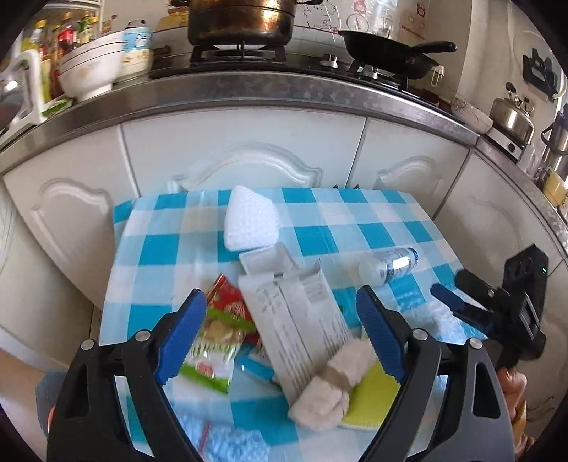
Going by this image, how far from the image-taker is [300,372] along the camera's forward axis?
171mm

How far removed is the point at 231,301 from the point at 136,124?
288mm

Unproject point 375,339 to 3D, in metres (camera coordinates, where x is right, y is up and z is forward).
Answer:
(0.043, -0.048, 0.083)

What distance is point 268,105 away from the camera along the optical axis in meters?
0.283

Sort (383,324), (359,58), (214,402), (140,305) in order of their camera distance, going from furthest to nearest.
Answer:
(359,58), (140,305), (214,402), (383,324)

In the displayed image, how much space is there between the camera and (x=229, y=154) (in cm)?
33.0

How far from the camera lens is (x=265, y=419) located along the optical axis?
0.149 metres

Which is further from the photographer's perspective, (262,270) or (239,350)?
(262,270)

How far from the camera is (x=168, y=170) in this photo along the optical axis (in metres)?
0.319

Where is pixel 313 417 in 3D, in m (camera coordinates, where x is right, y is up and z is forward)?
(0.027, -0.153, 0.130)

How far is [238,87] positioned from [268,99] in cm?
4.6

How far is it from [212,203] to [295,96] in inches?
8.25

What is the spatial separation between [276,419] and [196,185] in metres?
0.360

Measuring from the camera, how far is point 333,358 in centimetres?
16.7

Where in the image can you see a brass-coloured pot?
(241, 17)

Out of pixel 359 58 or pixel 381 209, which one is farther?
pixel 359 58

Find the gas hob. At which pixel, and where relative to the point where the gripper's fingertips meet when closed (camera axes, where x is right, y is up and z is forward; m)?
[284,60], offset (0.009, 0.464, 0.289)

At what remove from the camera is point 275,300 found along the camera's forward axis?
0.200 metres

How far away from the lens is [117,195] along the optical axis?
1.037 feet
